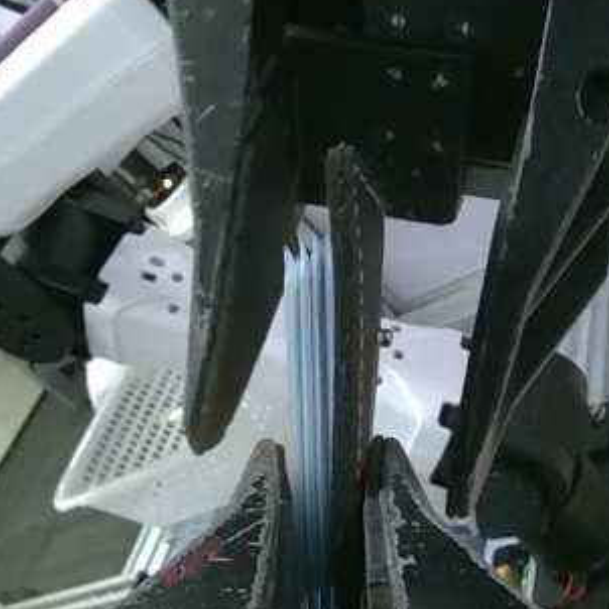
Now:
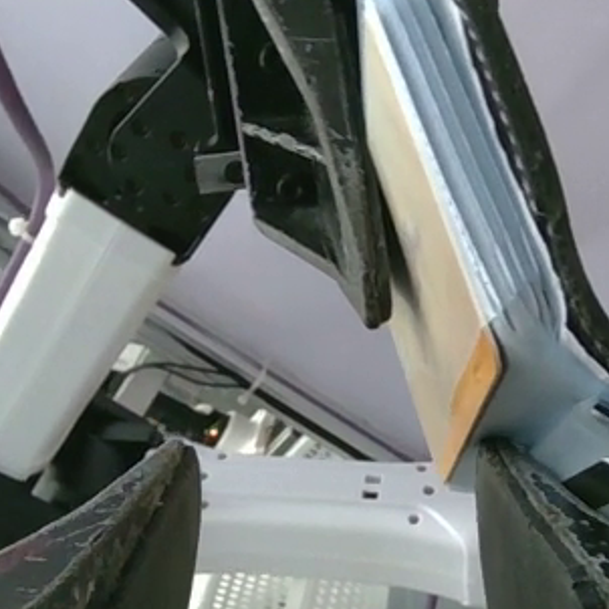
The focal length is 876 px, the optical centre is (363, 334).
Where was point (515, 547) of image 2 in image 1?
on the gripper
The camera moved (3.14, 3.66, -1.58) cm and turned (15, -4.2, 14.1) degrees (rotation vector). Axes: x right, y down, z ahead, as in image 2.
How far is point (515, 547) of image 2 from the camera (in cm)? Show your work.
In image 1: it moves with the camera, so can't triangulate
Depth by eye ≈ 10.9 cm
